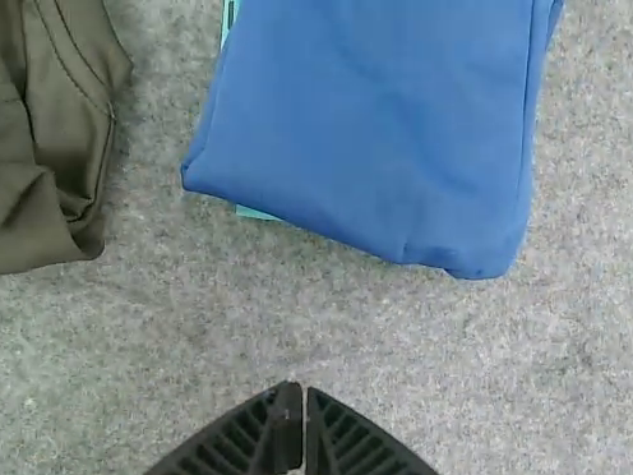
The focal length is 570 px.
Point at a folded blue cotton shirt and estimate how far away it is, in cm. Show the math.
Location: (370, 115)
Opposite edges: (209, 91), (532, 142)
Apparent size = √((532 − 209)² + (142 − 91)²) = 327 px
Real size ≈ 13.9 cm
Distance = focal length × real size / apparent size = 570 × 13.9 / 327 = 24.2 cm
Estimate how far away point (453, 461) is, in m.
0.304
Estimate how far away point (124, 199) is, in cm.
24.7
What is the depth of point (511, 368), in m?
0.313
